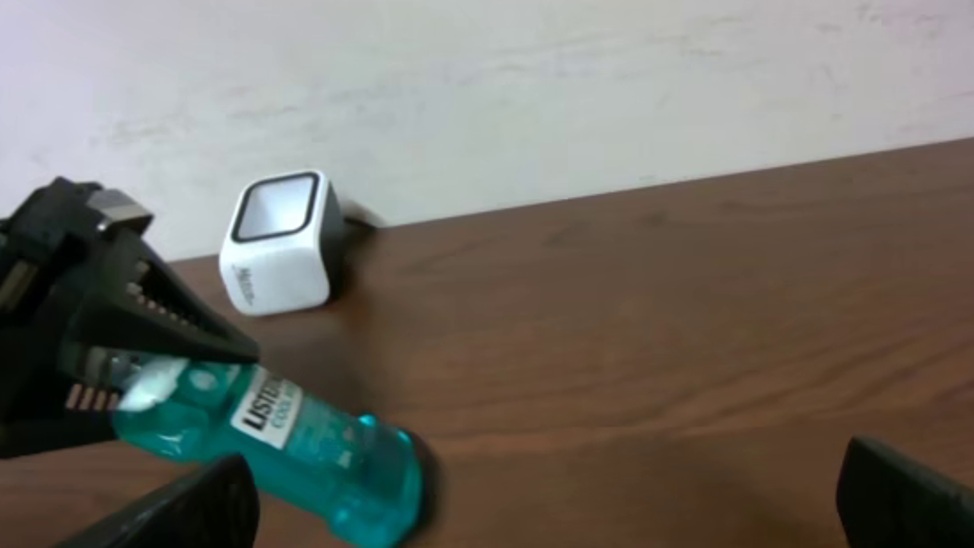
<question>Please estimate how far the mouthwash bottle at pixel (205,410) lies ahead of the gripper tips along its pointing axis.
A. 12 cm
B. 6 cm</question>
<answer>A</answer>
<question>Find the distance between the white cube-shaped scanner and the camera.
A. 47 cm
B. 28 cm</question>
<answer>A</answer>
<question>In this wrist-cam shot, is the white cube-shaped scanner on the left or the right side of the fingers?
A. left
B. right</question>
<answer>A</answer>
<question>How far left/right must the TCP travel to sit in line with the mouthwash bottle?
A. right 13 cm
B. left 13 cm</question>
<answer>B</answer>
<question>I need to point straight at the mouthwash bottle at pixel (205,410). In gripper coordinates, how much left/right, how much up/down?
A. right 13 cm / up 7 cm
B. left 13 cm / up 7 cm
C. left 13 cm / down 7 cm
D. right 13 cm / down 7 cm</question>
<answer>C</answer>
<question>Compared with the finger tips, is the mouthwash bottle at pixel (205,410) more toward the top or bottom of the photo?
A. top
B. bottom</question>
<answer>A</answer>
